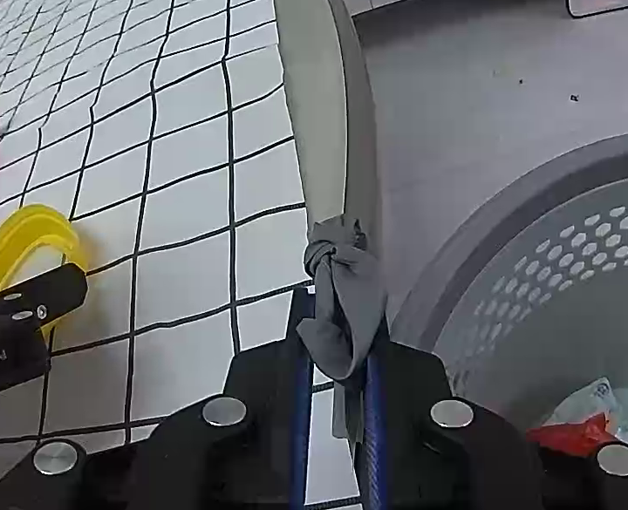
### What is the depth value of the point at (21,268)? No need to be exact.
25 cm

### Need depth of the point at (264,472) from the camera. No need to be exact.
8 cm

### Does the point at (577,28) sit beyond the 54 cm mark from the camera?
Yes

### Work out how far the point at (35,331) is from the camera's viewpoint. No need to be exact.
15 cm

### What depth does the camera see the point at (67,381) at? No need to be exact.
20 cm

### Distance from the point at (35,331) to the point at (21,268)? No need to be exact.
12 cm

